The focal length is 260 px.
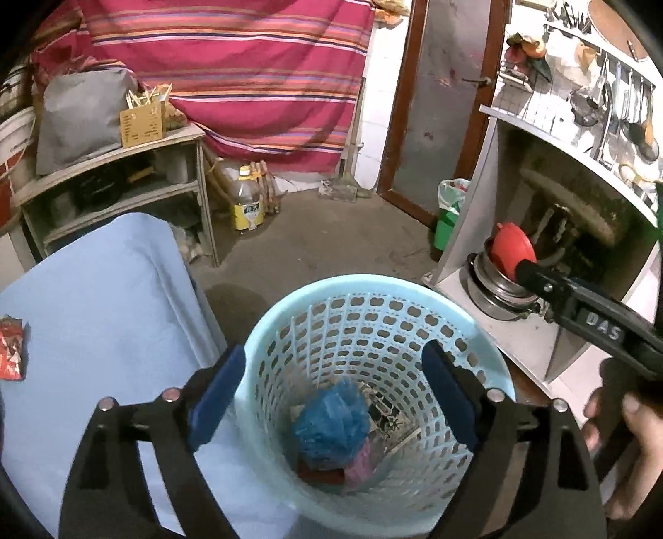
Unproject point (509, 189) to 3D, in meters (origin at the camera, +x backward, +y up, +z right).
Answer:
(-0.833, 0.346, 0.736)

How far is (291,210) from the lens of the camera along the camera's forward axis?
1.44 metres

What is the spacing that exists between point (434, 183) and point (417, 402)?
137.9 centimetres

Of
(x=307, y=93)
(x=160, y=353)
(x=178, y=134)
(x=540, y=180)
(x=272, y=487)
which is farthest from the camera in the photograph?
(x=307, y=93)

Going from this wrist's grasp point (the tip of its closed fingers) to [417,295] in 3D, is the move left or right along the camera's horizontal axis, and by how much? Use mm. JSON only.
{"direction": "right", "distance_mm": 97}

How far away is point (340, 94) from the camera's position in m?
1.23

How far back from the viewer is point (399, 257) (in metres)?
1.23

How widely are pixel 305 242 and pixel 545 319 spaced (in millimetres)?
1167

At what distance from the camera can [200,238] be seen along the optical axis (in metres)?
1.01

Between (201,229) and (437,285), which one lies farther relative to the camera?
(201,229)

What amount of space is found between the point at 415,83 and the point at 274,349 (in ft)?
5.25

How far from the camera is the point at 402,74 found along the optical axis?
116.3 centimetres

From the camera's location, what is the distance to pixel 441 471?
0.19 m

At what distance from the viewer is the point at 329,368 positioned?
1.148ft

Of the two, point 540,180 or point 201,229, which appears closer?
point 540,180

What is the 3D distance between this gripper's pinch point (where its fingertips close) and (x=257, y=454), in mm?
91

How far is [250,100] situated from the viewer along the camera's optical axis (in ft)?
3.27

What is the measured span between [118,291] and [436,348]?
1.079 feet

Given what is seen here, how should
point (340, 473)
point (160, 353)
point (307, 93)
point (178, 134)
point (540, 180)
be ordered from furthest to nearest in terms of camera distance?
point (307, 93) → point (178, 134) → point (540, 180) → point (340, 473) → point (160, 353)

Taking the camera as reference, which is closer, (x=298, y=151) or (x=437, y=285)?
(x=437, y=285)

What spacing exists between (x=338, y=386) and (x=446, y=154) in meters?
1.39

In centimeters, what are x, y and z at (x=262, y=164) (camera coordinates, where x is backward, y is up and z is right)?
(-121.1, 56.3, -36.4)

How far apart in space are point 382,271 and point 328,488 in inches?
37.61

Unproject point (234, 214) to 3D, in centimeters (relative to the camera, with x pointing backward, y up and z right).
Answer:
(-110.6, 26.8, -45.4)

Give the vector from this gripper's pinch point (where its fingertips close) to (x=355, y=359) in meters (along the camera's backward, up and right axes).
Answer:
(-0.218, -0.089, 0.034)

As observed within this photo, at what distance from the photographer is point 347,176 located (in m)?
1.70

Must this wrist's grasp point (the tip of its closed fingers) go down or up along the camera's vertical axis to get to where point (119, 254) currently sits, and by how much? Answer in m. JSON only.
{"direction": "up", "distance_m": 0.061}
